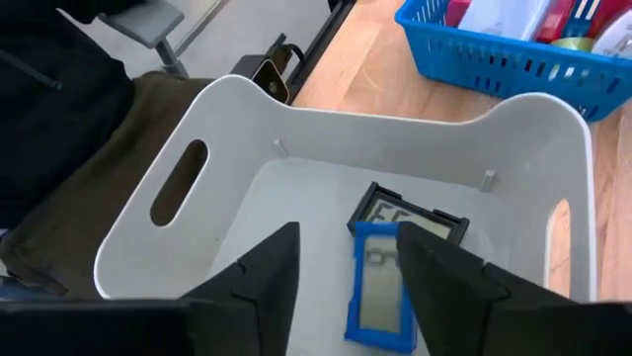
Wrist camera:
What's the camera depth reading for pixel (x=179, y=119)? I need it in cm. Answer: 57.3 cm
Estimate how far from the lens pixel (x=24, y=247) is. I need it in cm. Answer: 50.0 cm
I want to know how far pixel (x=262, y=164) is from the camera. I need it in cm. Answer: 24.7 cm
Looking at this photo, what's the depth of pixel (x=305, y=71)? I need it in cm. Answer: 30.2 cm
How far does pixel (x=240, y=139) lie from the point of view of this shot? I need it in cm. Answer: 22.0 cm
